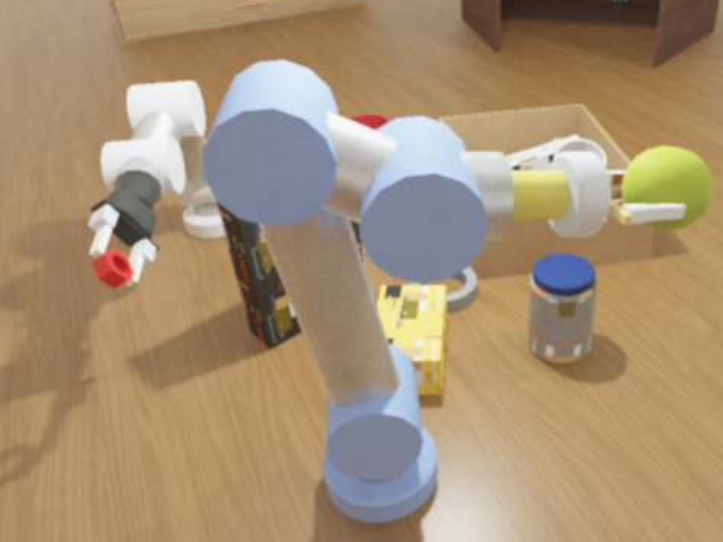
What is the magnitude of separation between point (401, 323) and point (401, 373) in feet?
0.669

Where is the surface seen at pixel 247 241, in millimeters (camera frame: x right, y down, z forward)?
(-147, -39, 928)

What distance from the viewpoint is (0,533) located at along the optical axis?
833mm

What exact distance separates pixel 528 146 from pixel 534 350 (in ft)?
1.989

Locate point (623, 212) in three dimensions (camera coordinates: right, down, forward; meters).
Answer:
(0.218, -0.048, 0.549)

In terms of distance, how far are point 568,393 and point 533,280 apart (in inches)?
6.18

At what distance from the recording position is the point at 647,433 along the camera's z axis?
81.5 centimetres

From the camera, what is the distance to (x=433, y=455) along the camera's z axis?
79.3cm

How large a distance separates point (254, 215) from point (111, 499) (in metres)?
0.472

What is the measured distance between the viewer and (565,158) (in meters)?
0.580

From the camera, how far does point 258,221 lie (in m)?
0.558

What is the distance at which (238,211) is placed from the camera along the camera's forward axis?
1.813ft

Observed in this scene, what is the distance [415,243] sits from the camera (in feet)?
1.749

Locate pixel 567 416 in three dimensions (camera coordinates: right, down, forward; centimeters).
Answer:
(26.1, 18.6, 85.5)

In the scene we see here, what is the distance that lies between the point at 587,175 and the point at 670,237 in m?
0.687

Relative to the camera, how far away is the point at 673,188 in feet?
1.874

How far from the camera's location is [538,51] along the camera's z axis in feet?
6.623
